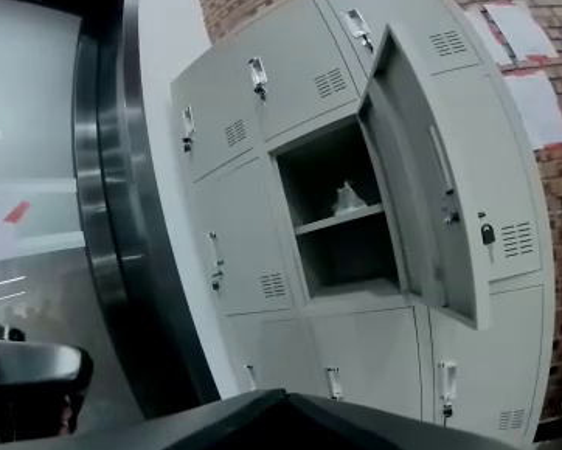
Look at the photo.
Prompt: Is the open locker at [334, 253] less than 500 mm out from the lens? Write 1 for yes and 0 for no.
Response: 0

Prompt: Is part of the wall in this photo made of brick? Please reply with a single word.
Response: Yes

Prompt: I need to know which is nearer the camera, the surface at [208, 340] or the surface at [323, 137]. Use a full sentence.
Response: Of the surface at [208, 340] and the surface at [323, 137], the shallower in depth is the surface at [323, 137].

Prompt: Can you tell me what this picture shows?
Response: A tilted view of a bank of grey metal lockers against a brick wall, with one door open to show a shelf holding a small crumpled whitish item, and a dark-framed glass panel on the left.

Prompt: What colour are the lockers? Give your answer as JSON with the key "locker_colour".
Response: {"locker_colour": "grey"}

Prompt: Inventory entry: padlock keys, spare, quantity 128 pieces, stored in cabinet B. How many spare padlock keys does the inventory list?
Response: The inventory lists 128 pieces.

